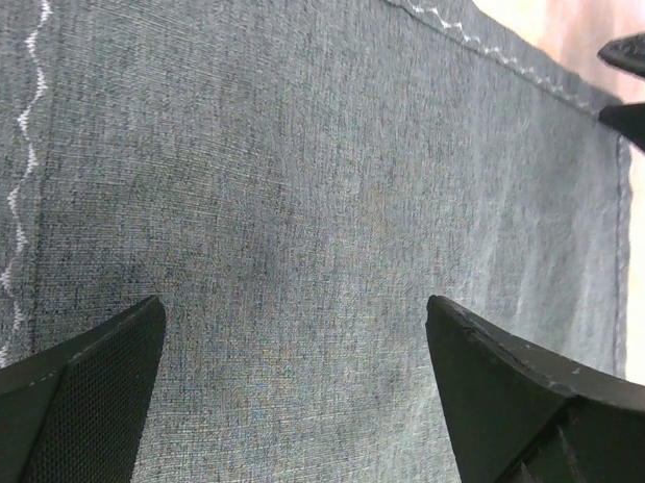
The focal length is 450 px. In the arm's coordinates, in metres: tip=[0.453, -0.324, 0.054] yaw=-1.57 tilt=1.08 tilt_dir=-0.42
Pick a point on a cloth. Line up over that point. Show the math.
Cloth: at (289, 163)
Where the gripper would land: (244, 304)
Offset right in the image ≈ 0.019 m
Offset up in the image ≈ 0.058 m
Image right, in the arm's axes = (cos(yaw), sin(yaw)) = (cos(-1.57), sin(-1.57)) = (0.001, -1.000)
Image up, in the arm's axes = (-sin(yaw), cos(yaw)) = (1.000, 0.001)
Move = offset right * image right + offset up * image up = 0.019 * (0.001, -1.000) + 0.058 * (1.000, 0.001) = (0.058, -0.019) m
New position = tip + move = (0.453, -0.324) + (0.058, -0.019) = (0.511, -0.343) m
Length of the move = sqrt(0.058^2 + (-0.019)^2) = 0.061 m
Lined up before the move (within 0.02 m)? 0.061 >= 0.02, so no
